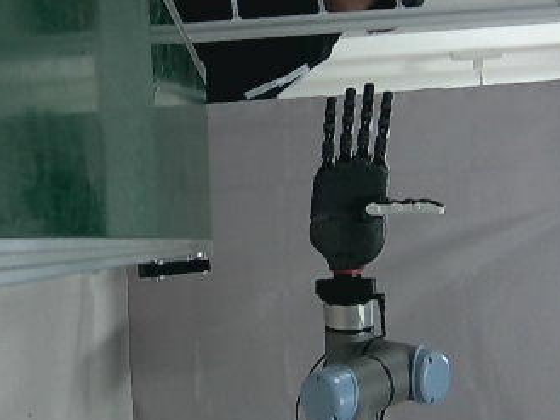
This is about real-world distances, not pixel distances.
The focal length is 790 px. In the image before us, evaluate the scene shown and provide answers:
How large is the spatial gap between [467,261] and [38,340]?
2.844 ft

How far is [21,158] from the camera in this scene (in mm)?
374

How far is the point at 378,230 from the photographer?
100.7 centimetres

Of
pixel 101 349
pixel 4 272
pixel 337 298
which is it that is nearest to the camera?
pixel 4 272

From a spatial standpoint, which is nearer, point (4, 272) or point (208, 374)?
point (4, 272)

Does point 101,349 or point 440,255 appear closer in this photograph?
point 101,349

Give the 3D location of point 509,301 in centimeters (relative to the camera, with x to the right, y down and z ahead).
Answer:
(44.3, 17.7, 155.8)

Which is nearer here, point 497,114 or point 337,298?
point 337,298

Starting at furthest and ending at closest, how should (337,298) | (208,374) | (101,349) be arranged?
(208,374)
(101,349)
(337,298)

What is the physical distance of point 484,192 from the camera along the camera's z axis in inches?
62.31

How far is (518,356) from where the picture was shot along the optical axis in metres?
1.546

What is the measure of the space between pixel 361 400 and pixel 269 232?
25.97 inches

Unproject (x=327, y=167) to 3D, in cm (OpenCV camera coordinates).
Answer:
(6.0, -5.5, 101.1)

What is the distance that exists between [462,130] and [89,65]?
46.11 inches

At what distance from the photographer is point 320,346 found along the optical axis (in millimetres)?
1537

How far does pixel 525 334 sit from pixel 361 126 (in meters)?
0.727

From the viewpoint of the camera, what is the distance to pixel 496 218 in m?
1.576

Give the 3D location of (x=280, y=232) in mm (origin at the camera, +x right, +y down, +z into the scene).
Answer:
(-1, 44, 1563)

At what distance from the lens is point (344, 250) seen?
992 mm

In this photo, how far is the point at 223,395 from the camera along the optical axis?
1525 millimetres

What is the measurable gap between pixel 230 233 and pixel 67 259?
1.079 m

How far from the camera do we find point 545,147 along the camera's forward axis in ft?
5.241

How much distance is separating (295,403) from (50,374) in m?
0.576
